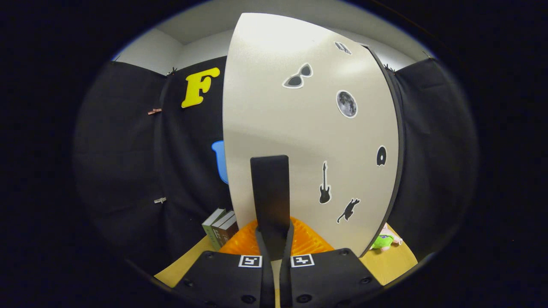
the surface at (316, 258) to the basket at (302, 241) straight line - 30 mm
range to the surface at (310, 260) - 61 mm
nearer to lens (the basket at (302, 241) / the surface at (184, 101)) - the basket at (302, 241)
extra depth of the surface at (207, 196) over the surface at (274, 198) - 644 mm
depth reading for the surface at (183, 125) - 699 mm
